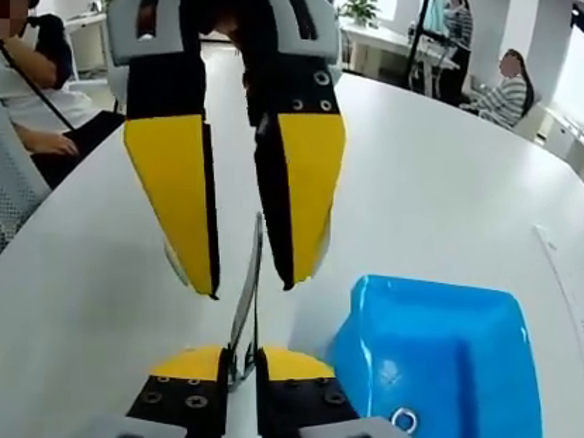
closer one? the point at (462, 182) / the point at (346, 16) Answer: The point at (462, 182)
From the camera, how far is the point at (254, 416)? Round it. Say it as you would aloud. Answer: Thirteen centimetres
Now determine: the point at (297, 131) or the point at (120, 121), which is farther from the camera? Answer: The point at (120, 121)
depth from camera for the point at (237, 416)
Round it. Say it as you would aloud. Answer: Thirteen centimetres
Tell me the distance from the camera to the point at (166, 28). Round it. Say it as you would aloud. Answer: Seven centimetres
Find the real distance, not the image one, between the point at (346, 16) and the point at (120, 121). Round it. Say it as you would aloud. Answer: Two hundred seventy-four centimetres
